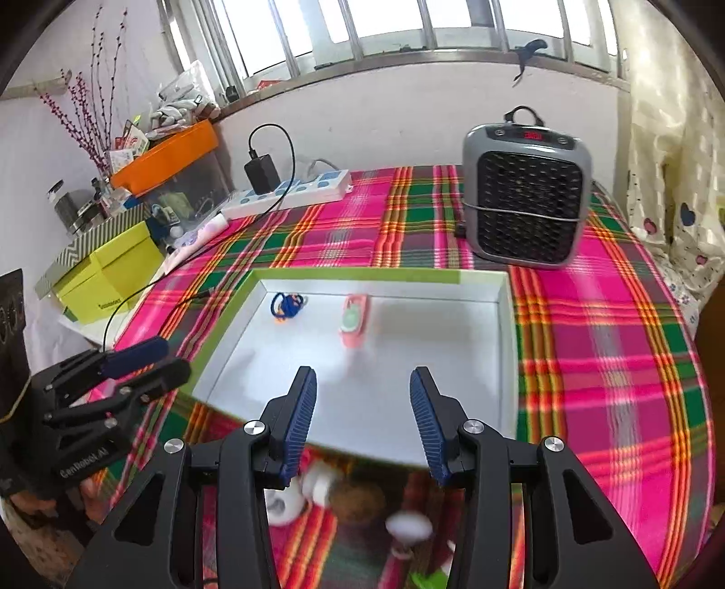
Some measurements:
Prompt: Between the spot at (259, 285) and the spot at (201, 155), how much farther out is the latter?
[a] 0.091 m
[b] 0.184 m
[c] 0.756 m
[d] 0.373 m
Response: b

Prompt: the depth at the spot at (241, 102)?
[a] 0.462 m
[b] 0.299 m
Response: a

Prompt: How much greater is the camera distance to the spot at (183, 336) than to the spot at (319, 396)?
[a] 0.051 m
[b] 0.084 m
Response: b

